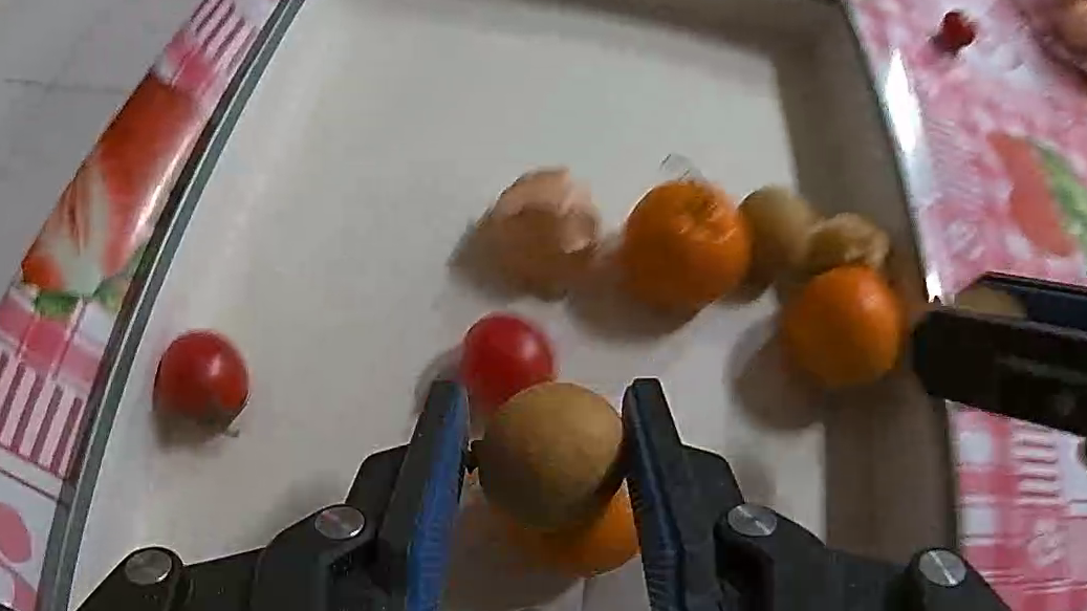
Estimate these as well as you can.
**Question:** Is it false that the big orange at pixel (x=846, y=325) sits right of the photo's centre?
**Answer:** no

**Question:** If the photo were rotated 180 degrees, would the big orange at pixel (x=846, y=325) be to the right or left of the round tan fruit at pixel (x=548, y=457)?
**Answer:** left

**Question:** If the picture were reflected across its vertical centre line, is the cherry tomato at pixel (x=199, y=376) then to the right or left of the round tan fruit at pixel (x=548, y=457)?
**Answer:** right

